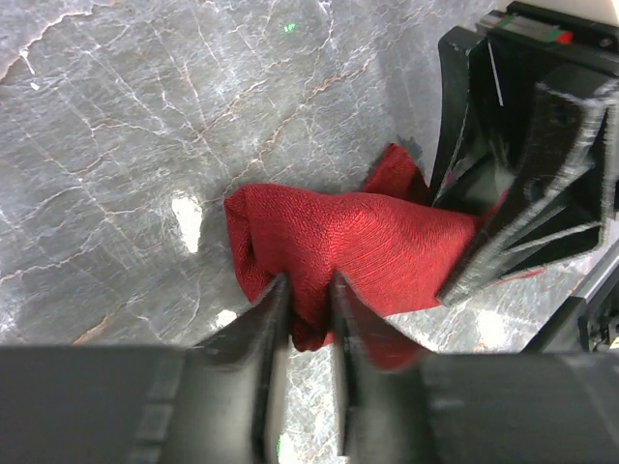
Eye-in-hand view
1. How far the fingers are from the dark red napkin at <397, 246> in cm? Reply in plain English.
Distance from the fingertips to the dark red napkin at <397, 246>: 4.0 cm.
